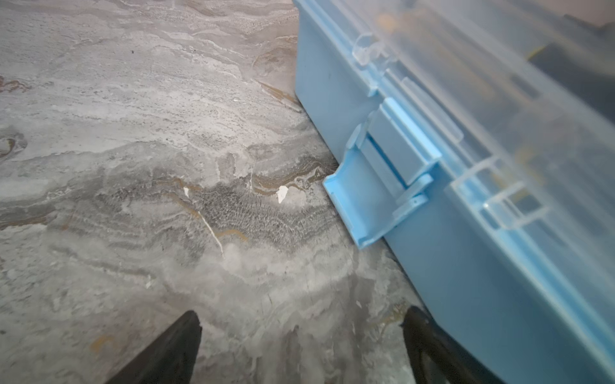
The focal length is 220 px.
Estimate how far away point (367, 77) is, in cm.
10.1
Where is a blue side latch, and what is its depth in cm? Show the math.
Position in the image: (376, 184)
Endpoints: (349, 139), (410, 213)
Apparent span = sqrt((410 - 349)**2 + (213 - 139)**2) = 96 px
Physical span ~ 4.9 cm
Distance = focal length * physical span / apparent span = 220 * 4.9 / 96 = 11.2 cm
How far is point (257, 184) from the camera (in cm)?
15.1
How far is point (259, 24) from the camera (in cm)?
24.8
